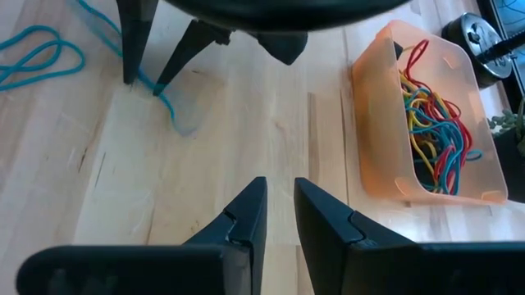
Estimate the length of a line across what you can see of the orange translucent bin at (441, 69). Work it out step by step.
True span ≈ 13.7 cm
Opposite edges: (356, 120), (482, 108)
Span in the image = √((482 − 356)² + (120 − 108)²) = 127 px
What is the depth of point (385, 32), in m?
0.27
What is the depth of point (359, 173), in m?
0.28
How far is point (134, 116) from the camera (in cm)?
20.9
